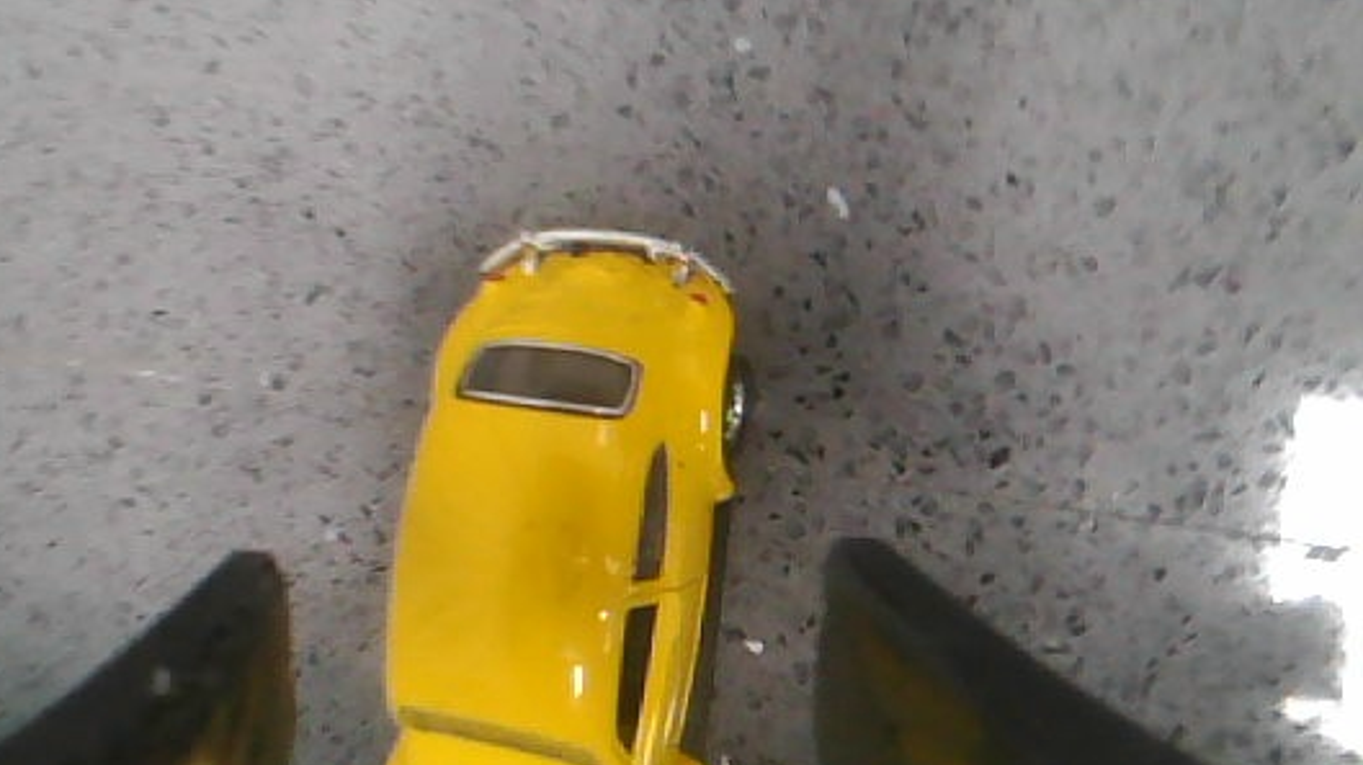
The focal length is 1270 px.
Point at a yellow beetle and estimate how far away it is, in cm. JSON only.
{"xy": [555, 570], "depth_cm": 16.9}
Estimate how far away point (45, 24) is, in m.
0.260
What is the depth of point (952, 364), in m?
0.190
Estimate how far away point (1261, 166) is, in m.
0.178
